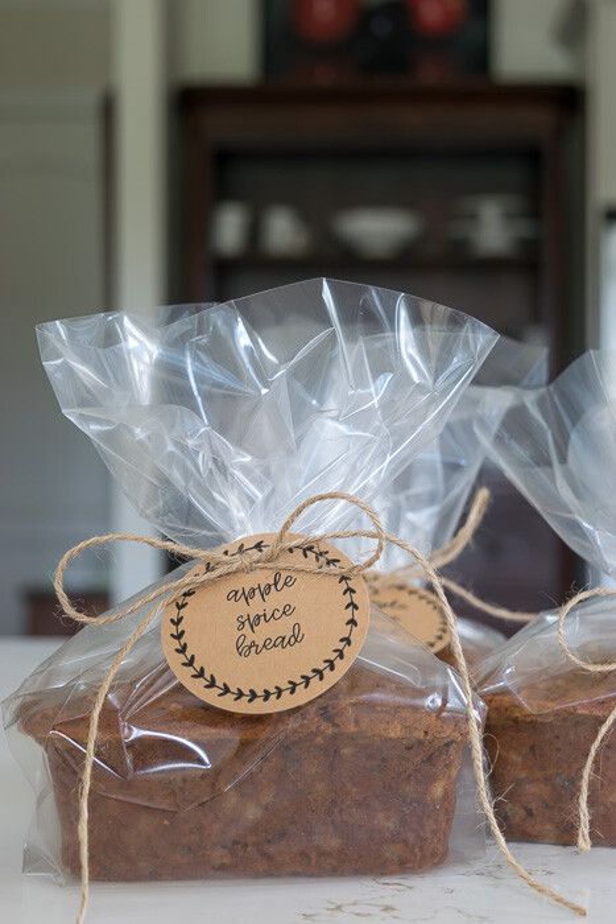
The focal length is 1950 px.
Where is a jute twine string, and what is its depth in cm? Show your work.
Pixel: (252, 562)
Endpoints: (54, 582), (585, 911)
Size in pixels = √((585 - 54)² + (911 - 582)²) = 625 px
Physical size ≈ 20.2 cm
Distance = focal length × physical size / size in pixels = 1950 × 20.2 / 625 = 63.0 cm
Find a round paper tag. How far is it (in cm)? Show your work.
Pixel: (268, 631)
Endpoints: (170, 665), (366, 594)
Size in pixels = √((366 - 170)² + (665 - 594)²) = 208 px
Physical size ≈ 6.7 cm
Distance = focal length × physical size / size in pixels = 1950 × 6.7 / 208 = 62.8 cm
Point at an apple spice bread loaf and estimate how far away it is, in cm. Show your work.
Pixel: (257, 784)
Endpoints: (56, 788), (455, 776)
Size in pixels = √((455 - 56)² + (788 - 776)²) = 399 px
Physical size ≈ 12.6 cm
Distance = focal length × physical size / size in pixels = 1950 × 12.6 / 399 = 61.6 cm
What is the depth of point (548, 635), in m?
0.675
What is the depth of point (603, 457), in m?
0.699
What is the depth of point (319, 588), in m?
0.631
